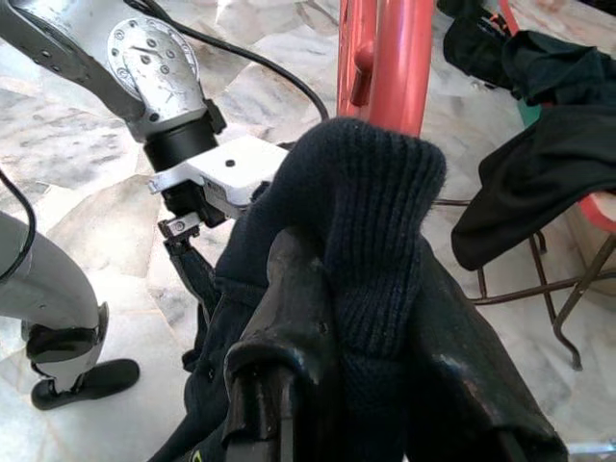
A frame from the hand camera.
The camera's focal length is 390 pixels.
Please identify which of the surface at (42, 314) and the red stem located at (386, 58) is nearest the camera. -> The red stem located at (386, 58)
Please identify which of the surface at (29, 82) and the surface at (521, 209) is nearest the camera. -> The surface at (521, 209)
Please identify which of the surface at (304, 164) and the surface at (563, 422) is nearest the camera. -> The surface at (304, 164)
Please identify which of the surface at (20, 384) and the surface at (65, 44) is nearest the camera. -> The surface at (65, 44)
